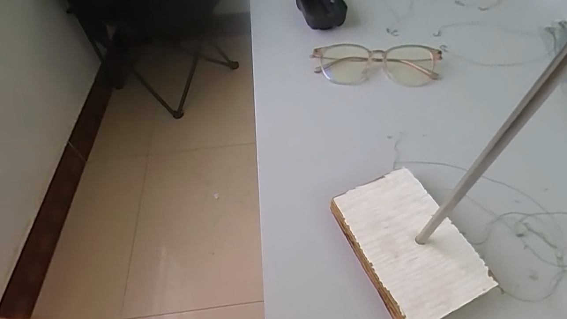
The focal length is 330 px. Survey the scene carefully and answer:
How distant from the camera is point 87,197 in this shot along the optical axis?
1106 mm

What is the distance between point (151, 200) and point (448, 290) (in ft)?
3.599

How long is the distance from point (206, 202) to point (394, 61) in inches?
35.01

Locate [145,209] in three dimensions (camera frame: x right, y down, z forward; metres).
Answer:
(-0.480, 0.174, 1.147)

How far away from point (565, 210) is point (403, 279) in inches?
6.02

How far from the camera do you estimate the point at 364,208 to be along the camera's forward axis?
9.52 inches

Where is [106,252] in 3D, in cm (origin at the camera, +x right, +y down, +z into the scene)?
(-57.6, 30.4, 107.4)

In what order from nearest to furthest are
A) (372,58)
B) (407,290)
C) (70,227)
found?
(407,290) → (372,58) → (70,227)

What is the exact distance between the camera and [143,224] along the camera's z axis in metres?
1.135

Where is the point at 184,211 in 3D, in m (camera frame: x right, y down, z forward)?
(-0.340, 0.179, 1.135)

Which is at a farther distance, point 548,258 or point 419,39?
point 419,39

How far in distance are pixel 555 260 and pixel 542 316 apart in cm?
4.4

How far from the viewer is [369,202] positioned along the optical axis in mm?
245

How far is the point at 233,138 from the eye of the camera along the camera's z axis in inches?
47.36

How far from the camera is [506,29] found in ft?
1.283

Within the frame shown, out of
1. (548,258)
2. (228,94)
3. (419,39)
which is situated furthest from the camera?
(228,94)

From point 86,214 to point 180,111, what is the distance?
0.482 metres

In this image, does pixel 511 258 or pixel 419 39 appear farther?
pixel 419 39

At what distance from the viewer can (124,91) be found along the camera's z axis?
1.230 meters

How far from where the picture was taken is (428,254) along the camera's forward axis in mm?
220

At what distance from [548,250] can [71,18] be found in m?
1.413

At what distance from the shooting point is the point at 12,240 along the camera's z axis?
3.179ft
